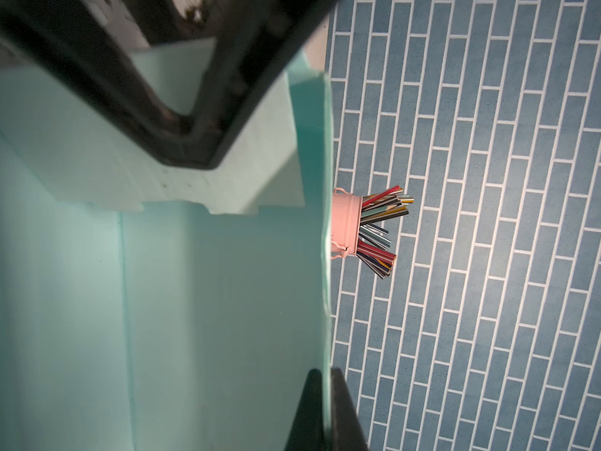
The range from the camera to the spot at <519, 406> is 542 millimetres.
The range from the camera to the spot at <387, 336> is 608 millimetres.
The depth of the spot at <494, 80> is 513 millimetres.
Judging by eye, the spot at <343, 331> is 634 millimetres from the camera.
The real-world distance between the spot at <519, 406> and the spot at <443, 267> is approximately 361 millimetres.
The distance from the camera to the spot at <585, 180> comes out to 483 millimetres.
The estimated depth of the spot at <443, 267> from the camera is 563 millimetres.
